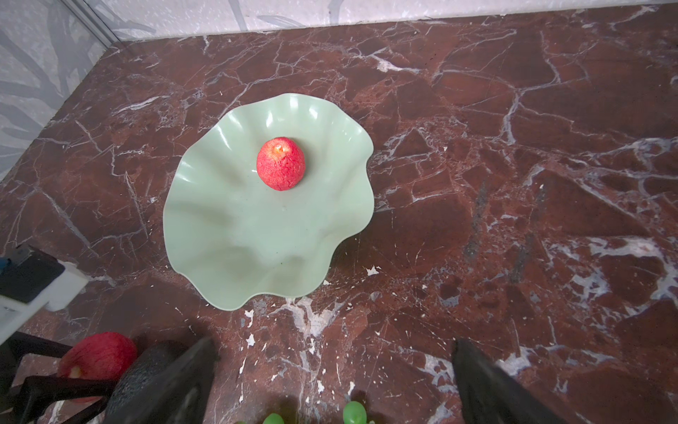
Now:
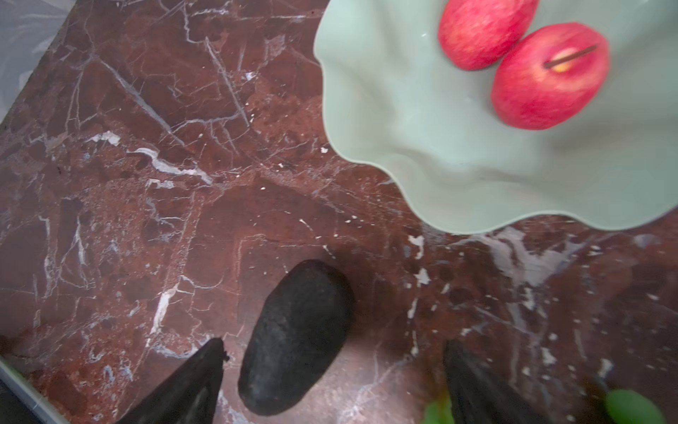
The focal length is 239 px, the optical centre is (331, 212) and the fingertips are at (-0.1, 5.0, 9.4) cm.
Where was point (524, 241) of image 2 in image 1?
[312, 305]
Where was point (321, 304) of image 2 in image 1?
[153, 374]
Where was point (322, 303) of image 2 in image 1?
[153, 373]
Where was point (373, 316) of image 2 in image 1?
[216, 376]
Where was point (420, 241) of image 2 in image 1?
[251, 314]
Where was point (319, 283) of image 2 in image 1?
[155, 359]
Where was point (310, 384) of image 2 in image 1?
out of view
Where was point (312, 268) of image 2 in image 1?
[156, 347]
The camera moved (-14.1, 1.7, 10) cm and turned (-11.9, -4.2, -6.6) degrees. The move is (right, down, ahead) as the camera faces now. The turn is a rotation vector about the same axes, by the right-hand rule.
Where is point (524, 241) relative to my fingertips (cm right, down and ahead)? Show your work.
Same point in image 1: (312, 305)
Lens distortion: small
With the camera's turn undone = (312, 305) rotated by (11.9, 4.2, 6.6) degrees = (323, 250)
Parallax in x = 323 - 524 = -201 px
Pixels from centre = 323 - 331 = -8 px
Depth = (focal length · move right - pixels from centre · move ahead) / parallax = (239 · (-14.1) - (-8) · 10) / (-201) = (-3369.9 - (-80)) / (-201) = -3289.9 / (-201) = 16.4 cm
Right of the camera = (x - centre x) · depth / focal length = (524 - 331) · 16.4 / 239 = 13.2 cm
Down from the camera = (y - centre y) · depth / focal length = (241 - 212) · 16.4 / 239 = 2.0 cm
From the fingertips = (right, down, depth) - fingertips = (13.2, 2.0, 16.4) - (-0.1, 5.0, 9.4) = (13.3, -3.0, 7.0) cm
Between the fingers? no
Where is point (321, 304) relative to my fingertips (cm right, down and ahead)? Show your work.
Same point in image 1: (153, 374)
Lens distortion: small
With the camera's turn undone = (153, 374) rotated by (11.9, 4.2, 6.6) degrees = (182, 287)
Parallax in x = 182 - 321 = -139 px
Pixels from centre = 182 - 331 = -149 px
Depth = (focal length · move right - pixels from centre · move ahead) / parallax = (239 · (-14.1) - (-149) · 10) / (-139) = (-3369.9 - (-1490)) / (-139) = -1879.9 / (-139) = 13.5 cm
Right of the camera ≈ -0.5 cm
Down from the camera ≈ 4.8 cm
From the fingertips = (right, down, depth) - fingertips = (-0.5, 4.8, 13.5) - (-0.1, 5.0, 9.4) = (-0.4, -0.2, 4.1) cm
Between the fingers? no
